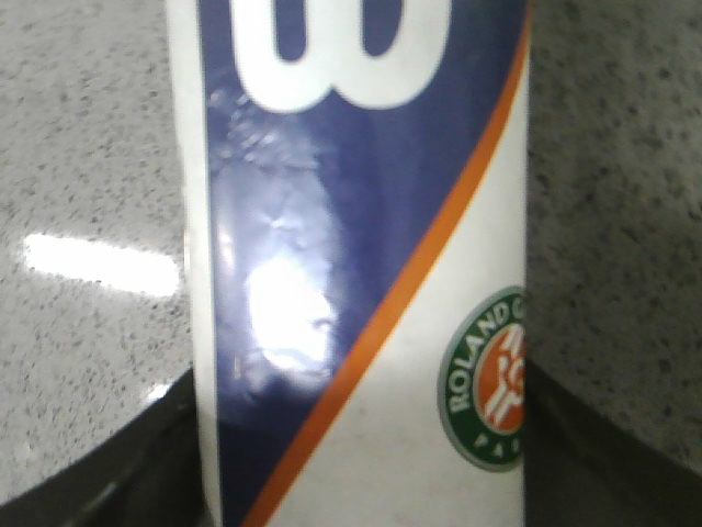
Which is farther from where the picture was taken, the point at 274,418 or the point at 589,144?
the point at 589,144

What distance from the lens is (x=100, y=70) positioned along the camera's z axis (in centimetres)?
22.0

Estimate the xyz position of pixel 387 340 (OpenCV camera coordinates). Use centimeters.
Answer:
(0.6, 1.3, 8.0)

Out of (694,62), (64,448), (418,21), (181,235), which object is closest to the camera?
(418,21)

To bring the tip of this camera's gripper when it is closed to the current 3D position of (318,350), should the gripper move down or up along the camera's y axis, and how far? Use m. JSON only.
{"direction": "up", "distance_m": 0.017}

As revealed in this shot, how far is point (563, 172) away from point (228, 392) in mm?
107

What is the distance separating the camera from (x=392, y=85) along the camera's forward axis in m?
0.076

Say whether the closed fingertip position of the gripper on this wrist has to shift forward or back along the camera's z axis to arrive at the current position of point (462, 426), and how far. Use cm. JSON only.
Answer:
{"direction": "back", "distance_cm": 3.0}

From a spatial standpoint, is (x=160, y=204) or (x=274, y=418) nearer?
(x=274, y=418)

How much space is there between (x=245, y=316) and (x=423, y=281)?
0.028m

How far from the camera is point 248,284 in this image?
3.23 inches

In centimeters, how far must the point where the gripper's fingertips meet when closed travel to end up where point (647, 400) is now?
8.0

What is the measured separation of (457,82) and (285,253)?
3.5 centimetres

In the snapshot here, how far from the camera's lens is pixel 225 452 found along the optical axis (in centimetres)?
8.7

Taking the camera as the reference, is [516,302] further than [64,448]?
No

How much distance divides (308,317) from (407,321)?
0.015 metres

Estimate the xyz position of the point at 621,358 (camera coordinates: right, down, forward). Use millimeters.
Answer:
(73, 28, 144)

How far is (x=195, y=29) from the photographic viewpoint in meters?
0.079

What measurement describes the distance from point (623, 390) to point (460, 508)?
0.259 ft

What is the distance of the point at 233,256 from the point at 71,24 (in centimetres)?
19.7

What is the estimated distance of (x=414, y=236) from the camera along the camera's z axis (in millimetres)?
79

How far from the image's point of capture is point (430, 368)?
3.24 inches

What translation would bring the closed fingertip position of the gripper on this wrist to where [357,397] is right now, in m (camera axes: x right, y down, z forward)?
(-0.002, -0.010, -0.035)

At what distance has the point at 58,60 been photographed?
231 mm

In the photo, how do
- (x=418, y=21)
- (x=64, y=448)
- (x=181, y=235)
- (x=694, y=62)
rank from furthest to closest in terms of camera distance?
(x=64, y=448) > (x=181, y=235) > (x=694, y=62) > (x=418, y=21)

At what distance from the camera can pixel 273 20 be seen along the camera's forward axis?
0.247 ft

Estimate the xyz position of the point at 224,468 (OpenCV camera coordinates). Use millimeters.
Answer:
(-20, 35, 87)
